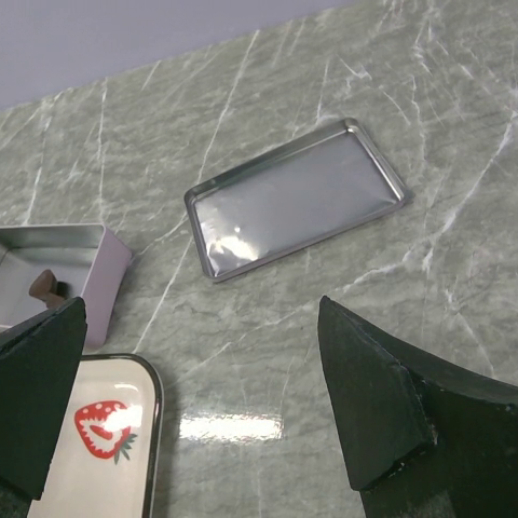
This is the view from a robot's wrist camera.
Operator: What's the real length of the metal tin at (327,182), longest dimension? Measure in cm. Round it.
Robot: 20
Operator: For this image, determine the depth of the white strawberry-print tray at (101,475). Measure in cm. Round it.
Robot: 34
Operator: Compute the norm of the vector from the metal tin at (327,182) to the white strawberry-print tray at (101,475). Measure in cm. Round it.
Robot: 33
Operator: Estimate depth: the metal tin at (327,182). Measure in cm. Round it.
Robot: 41
